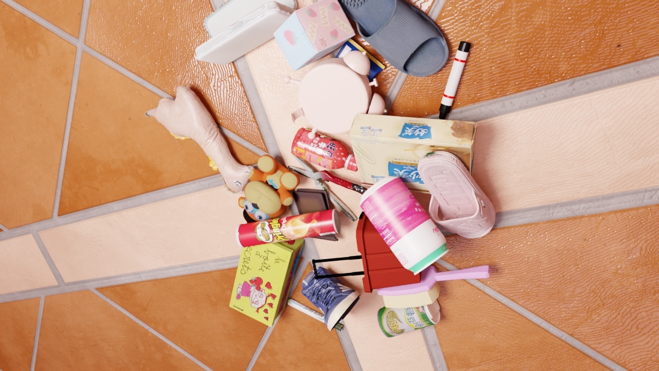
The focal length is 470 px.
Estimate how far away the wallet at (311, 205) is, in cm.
101.7
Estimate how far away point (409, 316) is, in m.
0.971
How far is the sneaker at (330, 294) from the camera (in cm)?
98.6
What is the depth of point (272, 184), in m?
0.969
